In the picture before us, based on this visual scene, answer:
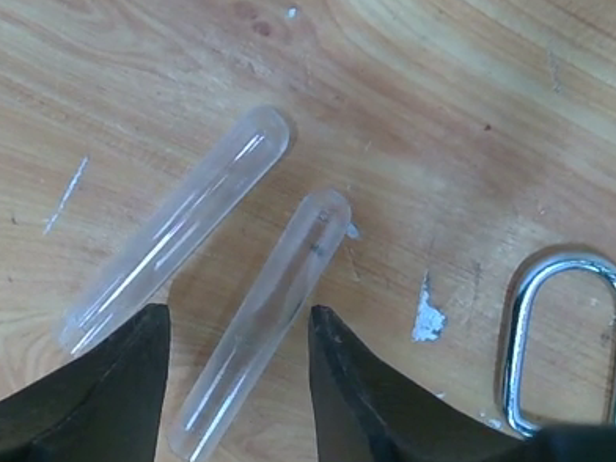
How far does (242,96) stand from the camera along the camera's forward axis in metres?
0.14

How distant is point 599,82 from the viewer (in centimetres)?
13.5

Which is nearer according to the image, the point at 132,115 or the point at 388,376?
the point at 388,376

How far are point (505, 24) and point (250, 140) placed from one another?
0.06 meters

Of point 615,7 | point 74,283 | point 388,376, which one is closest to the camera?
point 388,376

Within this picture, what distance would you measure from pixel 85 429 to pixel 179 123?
83 mm

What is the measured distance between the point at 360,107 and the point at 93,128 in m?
0.06

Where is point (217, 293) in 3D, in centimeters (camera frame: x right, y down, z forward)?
(-2.3, 1.6, 15.2)

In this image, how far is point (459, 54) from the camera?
0.445ft

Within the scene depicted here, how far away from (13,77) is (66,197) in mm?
31

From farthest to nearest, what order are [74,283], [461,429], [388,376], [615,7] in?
[74,283], [615,7], [388,376], [461,429]

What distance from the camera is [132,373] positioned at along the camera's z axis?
104 mm

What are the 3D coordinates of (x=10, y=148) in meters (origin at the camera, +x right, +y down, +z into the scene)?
(-0.074, -0.020, 0.146)

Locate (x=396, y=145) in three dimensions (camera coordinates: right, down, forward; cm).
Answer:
(2.0, -1.9, 14.1)

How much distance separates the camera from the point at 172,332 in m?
0.15

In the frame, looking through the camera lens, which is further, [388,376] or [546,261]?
[546,261]

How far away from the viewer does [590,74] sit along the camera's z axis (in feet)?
0.44

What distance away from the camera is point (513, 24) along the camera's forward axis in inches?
5.26

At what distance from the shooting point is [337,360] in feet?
0.35

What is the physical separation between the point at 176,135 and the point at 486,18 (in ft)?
0.24

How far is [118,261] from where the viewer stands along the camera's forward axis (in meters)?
0.15

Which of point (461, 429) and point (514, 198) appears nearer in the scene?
point (461, 429)

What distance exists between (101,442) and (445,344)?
0.303ft
